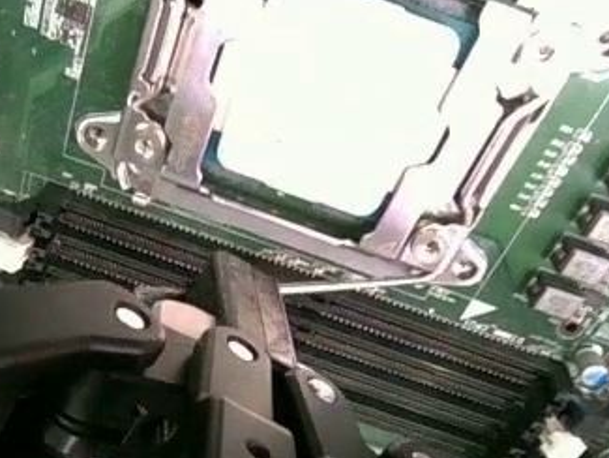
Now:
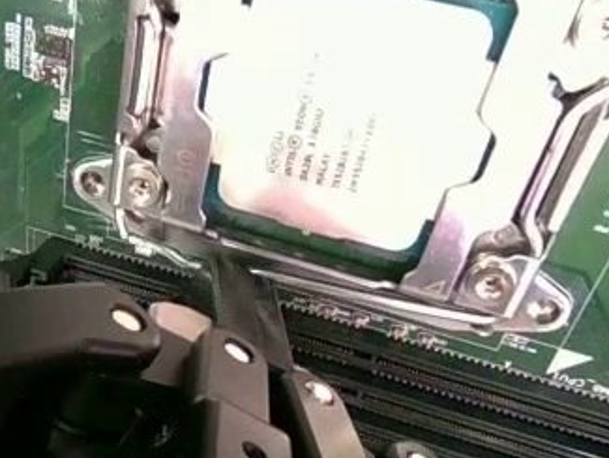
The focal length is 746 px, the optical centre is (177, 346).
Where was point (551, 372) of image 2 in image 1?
[464, 318]
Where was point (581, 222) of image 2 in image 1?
[502, 201]
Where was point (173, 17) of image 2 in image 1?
[196, 1]
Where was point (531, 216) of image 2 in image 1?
[469, 195]
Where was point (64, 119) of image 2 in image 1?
[75, 76]
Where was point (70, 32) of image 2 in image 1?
[92, 0]
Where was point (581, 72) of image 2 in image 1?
[518, 85]
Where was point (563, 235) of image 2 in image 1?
[488, 210]
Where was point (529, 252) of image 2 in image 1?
[462, 222]
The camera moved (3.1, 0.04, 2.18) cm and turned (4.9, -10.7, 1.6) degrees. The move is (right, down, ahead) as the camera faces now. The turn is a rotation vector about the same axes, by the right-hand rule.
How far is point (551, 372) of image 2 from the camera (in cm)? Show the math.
Match in image 1: (464, 318)
Lens distortion: small
With the camera's turn undone = (464, 318) rotated by (-4.9, 10.7, -1.6) degrees = (638, 372)
Disparity in x = 638 - 551 = 87 px
Pixels from centre = 638 - 177 = 461 px
Depth = (focal length × move right - pixels from centre × move ahead) / disparity = (746 × 3.1 - 461 × 2.18) / 87 = (2312.6 - 1004.98) / 87 = 1307.62 / 87 = 15.0 cm
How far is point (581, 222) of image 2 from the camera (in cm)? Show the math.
Match in image 1: (502, 201)
Lens distortion: small
With the camera's turn undone = (502, 201) rotated by (-4.9, 10.7, -1.6) degrees = (674, 243)
Disparity in x = 674 - 581 = 93 px
Pixels from centre = 674 - 177 = 497 px
Depth = (focal length × move right - pixels from centre × move ahead) / disparity = (746 × 3.1 - 497 × 2.18) / 93 = (2312.6 - 1083.46) / 93 = 1229.14 / 93 = 13.2 cm
